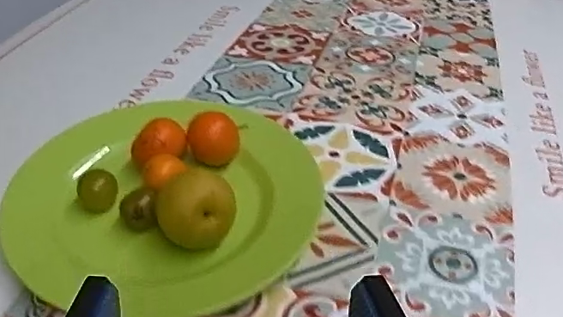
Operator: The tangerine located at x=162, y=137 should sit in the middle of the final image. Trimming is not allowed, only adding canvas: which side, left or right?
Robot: left
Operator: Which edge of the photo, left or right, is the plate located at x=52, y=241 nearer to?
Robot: left
